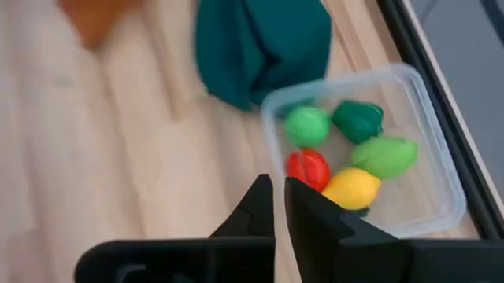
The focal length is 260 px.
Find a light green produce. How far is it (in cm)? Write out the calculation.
Pixel: (383, 156)
Edges: (382, 178), (386, 136)
Size in the image = √((386 − 382)² + (178 − 136)²) = 42 px
Actual size ≈ 4.7 cm
Distance = focal length × actual size / size in the image = 260 × 4.7 / 42 = 29.1 cm
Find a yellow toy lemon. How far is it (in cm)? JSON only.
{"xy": [350, 189], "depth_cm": 26.0}
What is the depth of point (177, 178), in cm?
32.8
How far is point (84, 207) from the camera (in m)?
0.328
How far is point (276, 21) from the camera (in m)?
0.302
